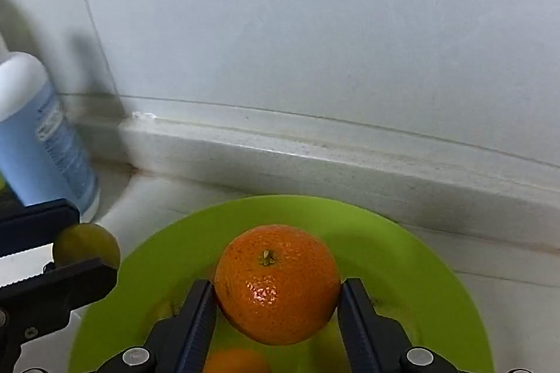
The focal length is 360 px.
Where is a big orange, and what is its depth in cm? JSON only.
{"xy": [276, 283], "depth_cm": 10.3}
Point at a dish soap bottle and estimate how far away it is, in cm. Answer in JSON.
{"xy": [14, 116], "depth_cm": 16.0}
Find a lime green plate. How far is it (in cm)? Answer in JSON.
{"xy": [410, 285], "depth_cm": 18.4}
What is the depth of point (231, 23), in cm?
17.8
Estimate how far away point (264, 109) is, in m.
0.217
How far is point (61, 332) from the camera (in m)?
0.188
